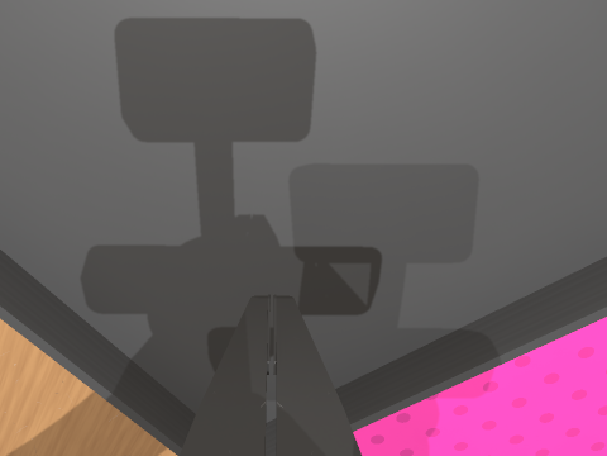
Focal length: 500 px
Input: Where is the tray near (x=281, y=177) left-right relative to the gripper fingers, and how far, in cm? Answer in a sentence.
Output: I need to move sideways to line up with the tray near (x=281, y=177), and the move is 0.4 cm right.
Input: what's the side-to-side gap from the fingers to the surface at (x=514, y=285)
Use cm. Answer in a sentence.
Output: The arm's lateral step to align the jaws with the surface at (x=514, y=285) is 12.3 cm right.
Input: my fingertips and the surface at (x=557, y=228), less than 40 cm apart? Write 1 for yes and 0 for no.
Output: 1
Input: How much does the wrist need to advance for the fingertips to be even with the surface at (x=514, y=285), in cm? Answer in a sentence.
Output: Along where the gripper points, the separation between its tips and the surface at (x=514, y=285) is 9.9 cm.
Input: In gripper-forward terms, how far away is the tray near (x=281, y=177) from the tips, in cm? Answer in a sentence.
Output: Ignoring sideways offset, the tray near (x=281, y=177) is ahead of the fingertips along the gripper's axis by 10.0 cm.
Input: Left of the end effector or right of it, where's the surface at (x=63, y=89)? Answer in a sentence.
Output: With respect to the fingers, the surface at (x=63, y=89) is located on the left.
